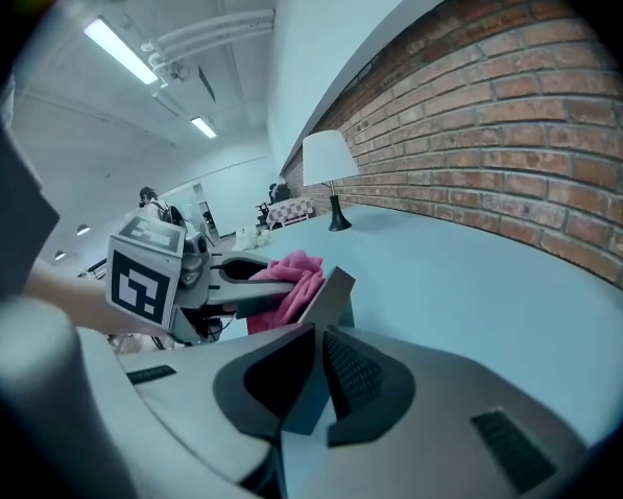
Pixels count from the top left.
Who's farther from the camera here, the surface at (193, 282) or the surface at (271, 334)? the surface at (193, 282)
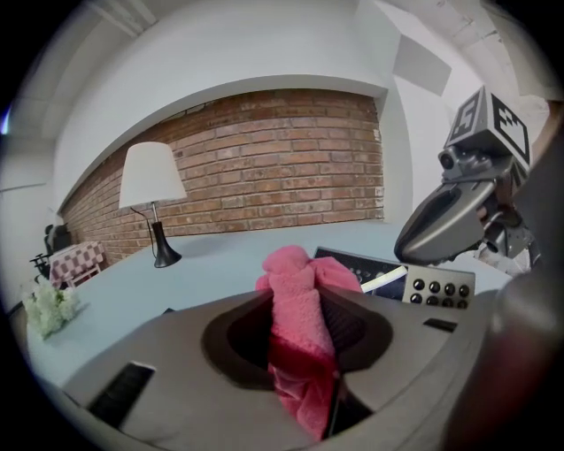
Who's farther from the camera here, the surface at (387, 200) or the surface at (282, 105)? the surface at (387, 200)
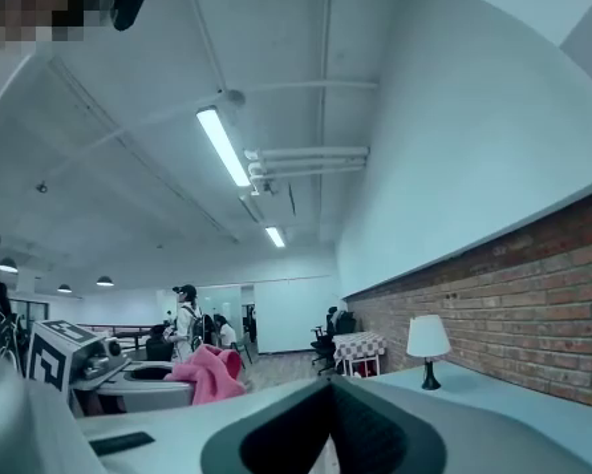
Who's farther from the camera here, the surface at (355, 336) or the surface at (390, 144)? the surface at (355, 336)
